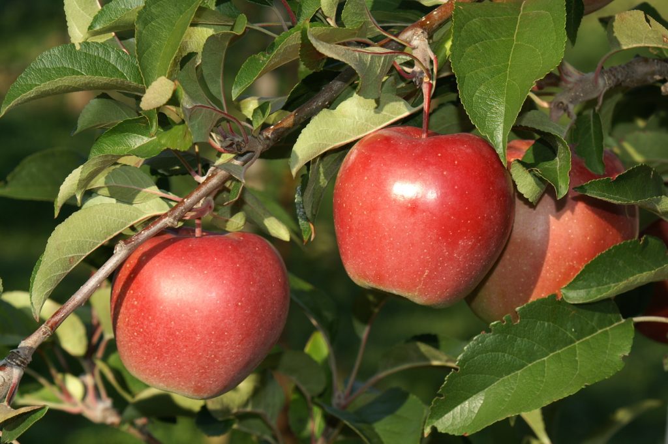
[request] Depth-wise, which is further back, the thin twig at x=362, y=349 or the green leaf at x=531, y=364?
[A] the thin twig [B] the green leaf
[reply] [A] the thin twig
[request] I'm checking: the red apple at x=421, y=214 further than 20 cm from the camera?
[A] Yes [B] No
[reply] [A] Yes
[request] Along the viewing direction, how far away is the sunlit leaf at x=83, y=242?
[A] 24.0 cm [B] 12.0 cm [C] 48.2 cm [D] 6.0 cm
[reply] [C] 48.2 cm
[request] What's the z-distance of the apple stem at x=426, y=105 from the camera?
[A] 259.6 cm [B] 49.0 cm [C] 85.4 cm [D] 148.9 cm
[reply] [B] 49.0 cm
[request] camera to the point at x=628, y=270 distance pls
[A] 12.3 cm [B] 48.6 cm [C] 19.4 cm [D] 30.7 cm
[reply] [B] 48.6 cm
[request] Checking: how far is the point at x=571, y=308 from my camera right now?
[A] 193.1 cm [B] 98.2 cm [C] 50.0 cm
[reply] [C] 50.0 cm
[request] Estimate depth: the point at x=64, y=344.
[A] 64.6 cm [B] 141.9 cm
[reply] [A] 64.6 cm
